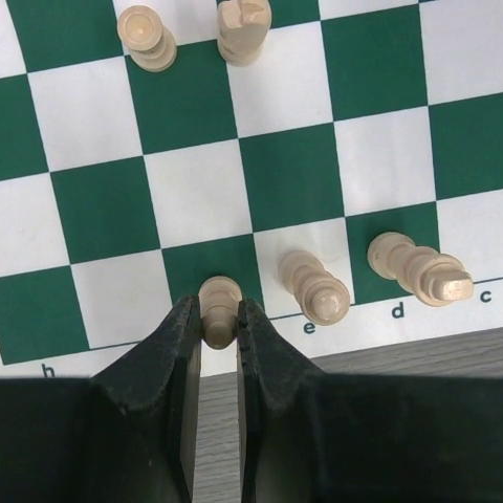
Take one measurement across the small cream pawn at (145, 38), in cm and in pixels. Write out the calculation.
Physical span ≈ 1.3 cm
Endpoints: (129, 48), (165, 27)
Apparent span = sqrt((165 - 129)^2 + (48 - 27)^2) = 42 px
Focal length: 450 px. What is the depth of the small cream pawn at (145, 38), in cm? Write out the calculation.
Distance from the camera = focal length * physical span / apparent span = 450 * 1.3 / 42 = 13.9 cm
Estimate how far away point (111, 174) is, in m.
0.175
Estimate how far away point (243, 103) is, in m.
0.171
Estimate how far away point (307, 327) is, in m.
0.188
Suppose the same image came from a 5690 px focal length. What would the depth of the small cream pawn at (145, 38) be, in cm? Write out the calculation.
Distance from the camera = focal length * physical span / apparent span = 5690 * 1.3 / 42 = 176.1 cm
